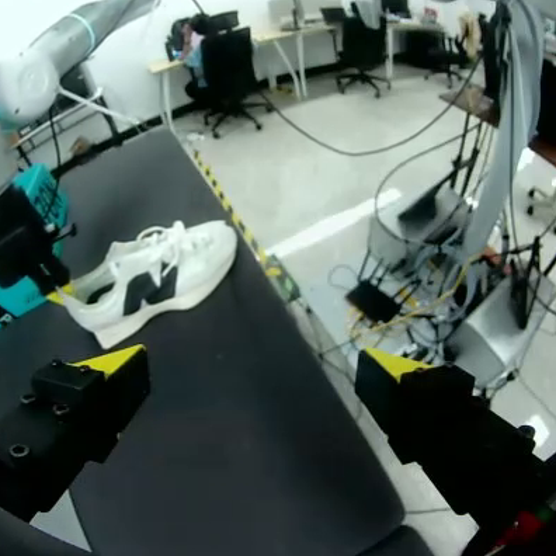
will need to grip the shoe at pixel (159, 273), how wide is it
11.3 cm
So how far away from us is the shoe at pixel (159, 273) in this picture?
41.1 cm
